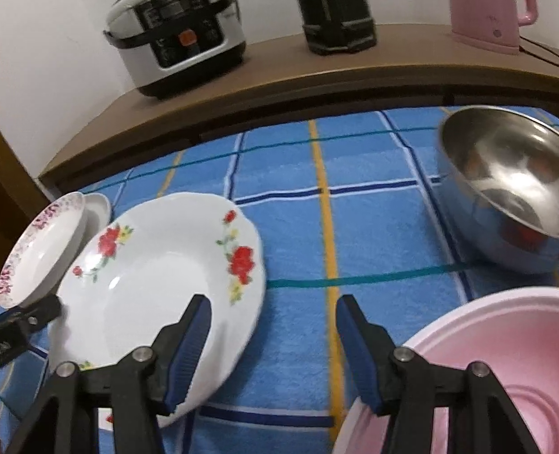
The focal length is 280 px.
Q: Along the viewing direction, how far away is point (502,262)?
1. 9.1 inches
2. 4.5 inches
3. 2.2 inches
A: 2
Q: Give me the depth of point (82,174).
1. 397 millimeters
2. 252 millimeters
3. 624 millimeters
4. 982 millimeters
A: 1
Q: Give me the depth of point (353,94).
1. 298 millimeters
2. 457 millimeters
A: 1
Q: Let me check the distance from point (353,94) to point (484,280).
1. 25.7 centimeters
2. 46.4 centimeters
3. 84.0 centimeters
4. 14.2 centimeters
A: 1
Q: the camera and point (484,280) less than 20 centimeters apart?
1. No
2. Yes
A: 2
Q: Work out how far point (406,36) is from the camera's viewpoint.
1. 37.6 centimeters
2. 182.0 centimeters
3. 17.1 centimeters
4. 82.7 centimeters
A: 1
